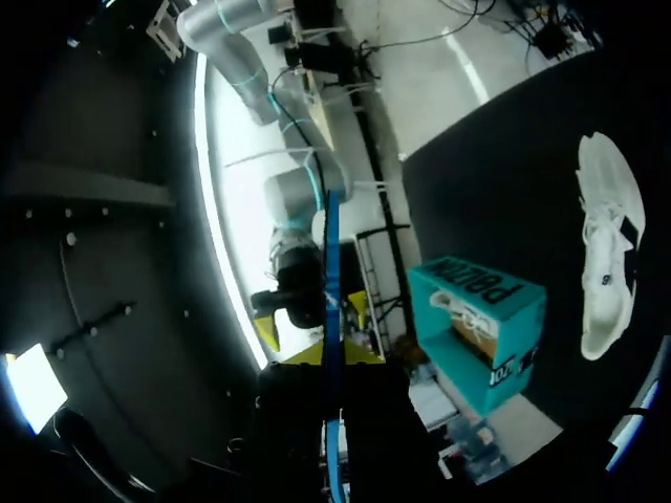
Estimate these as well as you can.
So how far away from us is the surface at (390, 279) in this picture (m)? It's about 3.37 m away.
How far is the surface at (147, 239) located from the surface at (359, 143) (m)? I get 3.31 m.
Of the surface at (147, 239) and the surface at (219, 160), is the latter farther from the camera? yes
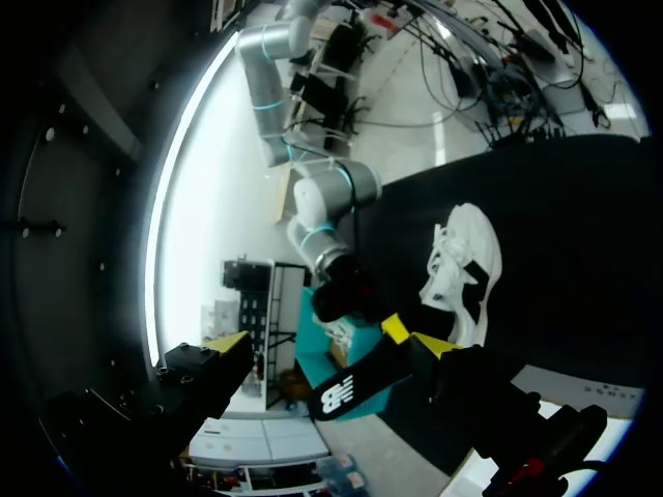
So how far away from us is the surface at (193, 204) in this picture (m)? It's about 2.65 m away.
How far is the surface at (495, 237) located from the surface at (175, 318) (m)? I get 3.69 m.
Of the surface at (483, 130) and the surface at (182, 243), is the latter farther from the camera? yes
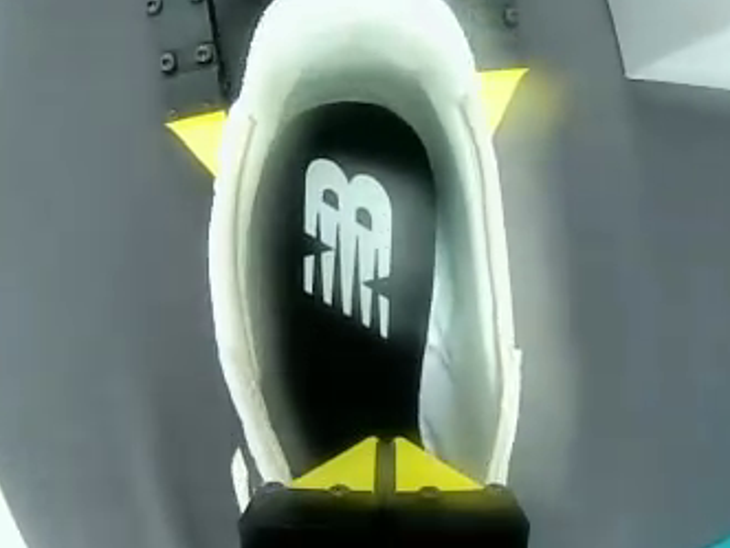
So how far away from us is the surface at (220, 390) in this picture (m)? It's about 0.20 m away.
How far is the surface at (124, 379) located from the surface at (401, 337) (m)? I get 0.14 m.
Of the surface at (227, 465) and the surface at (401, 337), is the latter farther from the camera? no
